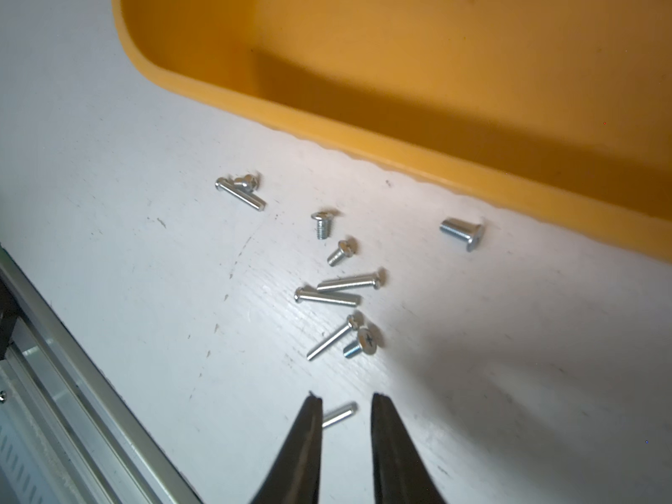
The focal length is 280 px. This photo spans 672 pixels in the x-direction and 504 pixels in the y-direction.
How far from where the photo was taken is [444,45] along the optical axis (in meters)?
0.121

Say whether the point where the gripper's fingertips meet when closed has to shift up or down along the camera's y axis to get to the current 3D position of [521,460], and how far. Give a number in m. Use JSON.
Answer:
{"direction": "down", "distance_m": 0.027}

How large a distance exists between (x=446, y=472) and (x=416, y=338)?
0.054 metres

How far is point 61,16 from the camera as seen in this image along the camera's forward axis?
23.5 centimetres

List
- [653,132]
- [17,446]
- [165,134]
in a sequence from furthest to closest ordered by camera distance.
[17,446]
[165,134]
[653,132]

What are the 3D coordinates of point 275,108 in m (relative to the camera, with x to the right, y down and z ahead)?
(-0.017, -0.037, 0.078)

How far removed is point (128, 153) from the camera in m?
0.200

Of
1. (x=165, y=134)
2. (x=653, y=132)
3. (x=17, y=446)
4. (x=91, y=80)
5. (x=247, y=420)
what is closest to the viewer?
(x=653, y=132)

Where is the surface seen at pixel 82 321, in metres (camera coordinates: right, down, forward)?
(-0.193, 0.049, 0.218)

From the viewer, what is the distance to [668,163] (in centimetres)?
9.5

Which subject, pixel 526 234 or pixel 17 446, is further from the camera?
pixel 17 446

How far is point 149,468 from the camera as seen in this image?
7.37 inches

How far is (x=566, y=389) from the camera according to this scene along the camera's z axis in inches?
4.18

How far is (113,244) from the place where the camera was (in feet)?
0.677

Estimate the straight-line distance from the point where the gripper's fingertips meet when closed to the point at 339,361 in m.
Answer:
0.044

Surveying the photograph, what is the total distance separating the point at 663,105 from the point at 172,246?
0.785 ft

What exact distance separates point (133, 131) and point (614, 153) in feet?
0.867

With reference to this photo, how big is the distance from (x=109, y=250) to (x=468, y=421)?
0.811 ft

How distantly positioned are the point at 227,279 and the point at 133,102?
140mm

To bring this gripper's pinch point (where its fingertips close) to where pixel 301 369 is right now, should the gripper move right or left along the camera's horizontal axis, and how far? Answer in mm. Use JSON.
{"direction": "left", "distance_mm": 20}

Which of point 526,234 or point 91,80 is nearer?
point 526,234

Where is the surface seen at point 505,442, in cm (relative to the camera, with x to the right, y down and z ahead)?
(6.8, 7.1, 11.3)

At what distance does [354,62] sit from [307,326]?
0.406 feet

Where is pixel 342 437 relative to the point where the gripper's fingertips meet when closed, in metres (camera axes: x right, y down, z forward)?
(0.002, 0.034, 0.043)

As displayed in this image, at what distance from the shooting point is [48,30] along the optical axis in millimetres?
242

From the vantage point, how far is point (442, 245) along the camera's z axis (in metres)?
0.123

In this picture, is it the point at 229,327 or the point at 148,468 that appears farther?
the point at 148,468
